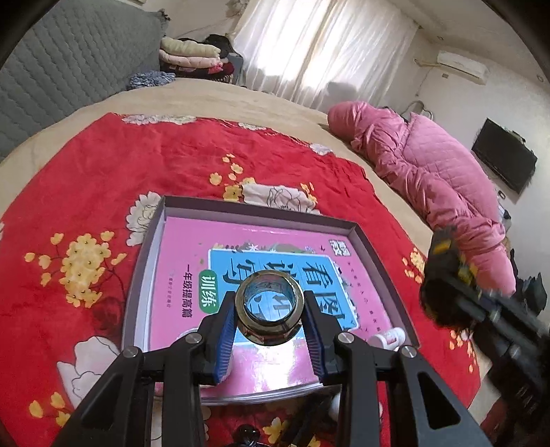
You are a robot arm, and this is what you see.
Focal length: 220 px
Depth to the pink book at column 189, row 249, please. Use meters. 0.230 meters
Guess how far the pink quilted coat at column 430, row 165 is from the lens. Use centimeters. 72.5 centimeters
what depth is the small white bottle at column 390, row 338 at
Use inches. 7.4 inches
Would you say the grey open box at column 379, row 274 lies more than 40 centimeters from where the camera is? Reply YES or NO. NO
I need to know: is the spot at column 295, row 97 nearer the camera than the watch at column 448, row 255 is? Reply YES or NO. NO
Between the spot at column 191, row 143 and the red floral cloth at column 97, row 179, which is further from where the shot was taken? The spot at column 191, row 143
